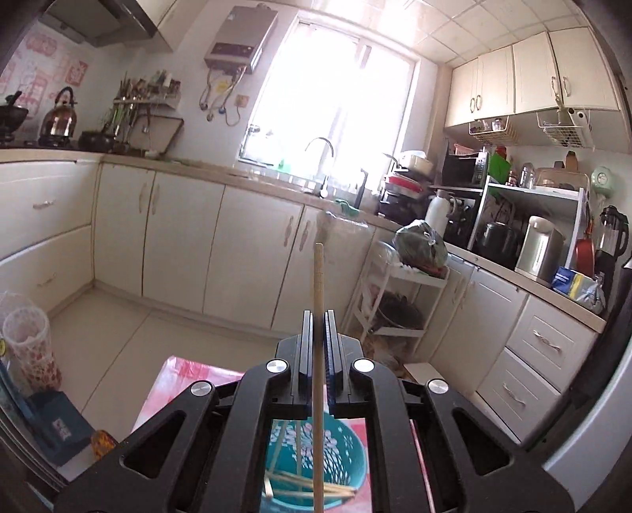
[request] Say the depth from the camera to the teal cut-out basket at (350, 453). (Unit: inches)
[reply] ~7.3 inches
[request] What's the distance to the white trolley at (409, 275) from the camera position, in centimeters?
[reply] ~96.0 centimeters
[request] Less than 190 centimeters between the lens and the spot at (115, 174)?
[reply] yes
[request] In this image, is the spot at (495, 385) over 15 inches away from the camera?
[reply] yes
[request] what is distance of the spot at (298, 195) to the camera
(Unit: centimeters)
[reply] ~106.3 centimeters
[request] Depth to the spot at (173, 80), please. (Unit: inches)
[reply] ~44.1 inches
